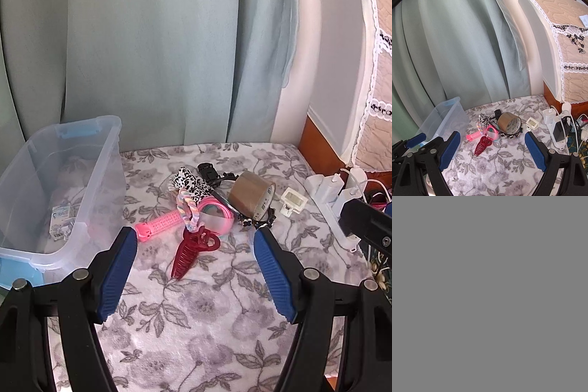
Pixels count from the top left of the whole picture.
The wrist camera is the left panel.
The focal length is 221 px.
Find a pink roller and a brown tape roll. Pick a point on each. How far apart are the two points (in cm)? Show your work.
Pink roller: at (159, 223), depth ≈ 37.1 cm
Brown tape roll: at (250, 194), depth ≈ 34.5 cm
Difference in the image plane ≈ 15.9 cm
Depth difference = 37.1 − 34.5 = 2.6 cm
Total distance = √(difference in the image plane² + depth difference²) = √(15.9² + 2.6²) = 16.1 cm
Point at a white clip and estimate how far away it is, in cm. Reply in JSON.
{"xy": [292, 201], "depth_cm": 39.1}
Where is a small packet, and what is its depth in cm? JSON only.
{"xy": [59, 220], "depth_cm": 36.9}
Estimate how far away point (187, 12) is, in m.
0.321
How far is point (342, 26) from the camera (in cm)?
28.1
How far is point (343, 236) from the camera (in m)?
0.322
